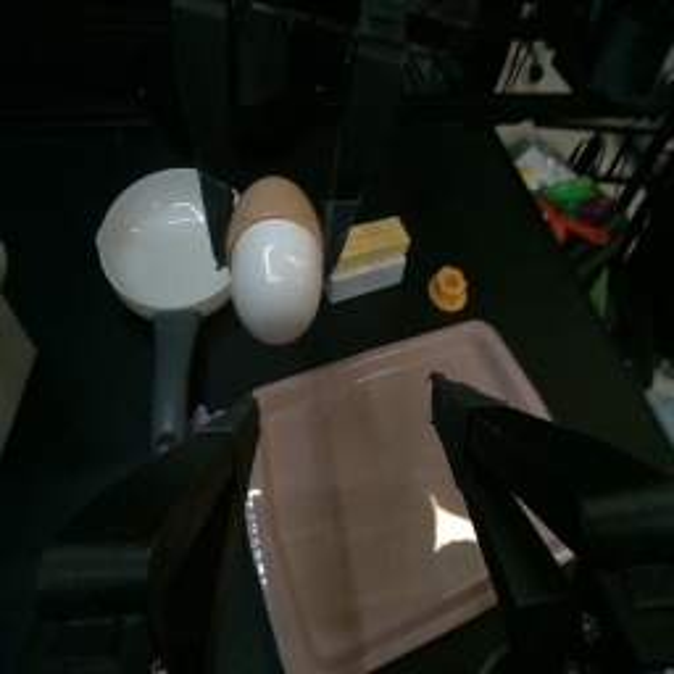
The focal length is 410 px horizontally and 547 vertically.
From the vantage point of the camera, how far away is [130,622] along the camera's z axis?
69 millimetres

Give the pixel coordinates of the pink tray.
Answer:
[398, 517]

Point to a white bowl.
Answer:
[164,243]

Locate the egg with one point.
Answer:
(275,256)

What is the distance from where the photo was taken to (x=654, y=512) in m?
0.07

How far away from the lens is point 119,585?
6.9 centimetres

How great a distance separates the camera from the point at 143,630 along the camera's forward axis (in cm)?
6.9

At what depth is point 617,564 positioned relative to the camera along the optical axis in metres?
0.07

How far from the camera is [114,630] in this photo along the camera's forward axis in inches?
2.71

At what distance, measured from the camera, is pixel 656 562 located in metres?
0.07

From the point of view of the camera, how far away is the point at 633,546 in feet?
0.23
